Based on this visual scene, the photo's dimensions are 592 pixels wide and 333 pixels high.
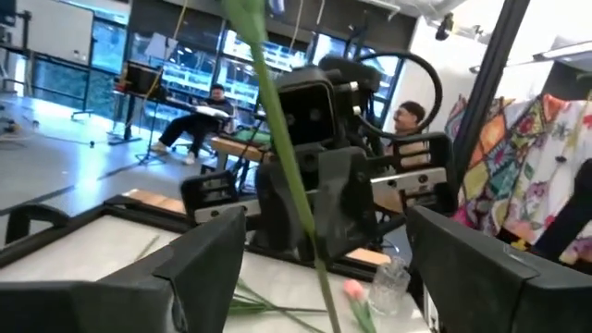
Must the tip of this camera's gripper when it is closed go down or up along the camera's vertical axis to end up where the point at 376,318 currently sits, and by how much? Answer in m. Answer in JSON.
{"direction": "down", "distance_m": 0.264}

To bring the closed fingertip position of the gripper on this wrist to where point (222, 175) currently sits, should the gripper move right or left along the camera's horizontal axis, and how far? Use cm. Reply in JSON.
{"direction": "left", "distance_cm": 6.5}

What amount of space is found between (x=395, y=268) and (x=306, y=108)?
499 millimetres

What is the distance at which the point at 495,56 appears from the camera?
0.597m

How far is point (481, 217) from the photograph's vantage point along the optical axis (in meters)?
2.699

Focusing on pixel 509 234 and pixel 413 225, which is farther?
pixel 509 234

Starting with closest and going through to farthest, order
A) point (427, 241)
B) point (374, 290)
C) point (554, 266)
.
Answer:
point (554, 266) → point (427, 241) → point (374, 290)

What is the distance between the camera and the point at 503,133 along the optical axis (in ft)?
8.716

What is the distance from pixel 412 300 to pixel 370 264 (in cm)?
12.0

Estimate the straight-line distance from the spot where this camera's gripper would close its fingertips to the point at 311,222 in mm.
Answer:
26

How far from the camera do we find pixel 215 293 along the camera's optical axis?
3.12 inches

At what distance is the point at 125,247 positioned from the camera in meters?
0.562

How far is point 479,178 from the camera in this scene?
9.287ft

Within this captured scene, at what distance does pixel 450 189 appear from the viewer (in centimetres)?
19.6

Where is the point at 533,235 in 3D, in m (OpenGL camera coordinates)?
(1.719, -0.485, -2.174)

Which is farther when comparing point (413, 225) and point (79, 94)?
point (79, 94)

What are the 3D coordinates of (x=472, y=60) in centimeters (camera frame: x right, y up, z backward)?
(221.1, 138.9, -379.1)

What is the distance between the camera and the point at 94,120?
418.3 cm

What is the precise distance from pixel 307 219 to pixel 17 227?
652mm

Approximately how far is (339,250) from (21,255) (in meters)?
0.562

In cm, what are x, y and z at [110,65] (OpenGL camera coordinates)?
(-260.5, 143.9, -409.8)

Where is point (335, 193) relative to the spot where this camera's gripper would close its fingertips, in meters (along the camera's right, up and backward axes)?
(0.008, 0.007, -0.043)

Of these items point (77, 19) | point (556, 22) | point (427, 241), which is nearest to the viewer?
point (427, 241)

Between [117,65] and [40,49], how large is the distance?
0.910 metres

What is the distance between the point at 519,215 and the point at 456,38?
2642 mm

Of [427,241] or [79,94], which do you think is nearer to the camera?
[427,241]

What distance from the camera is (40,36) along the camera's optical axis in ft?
12.646
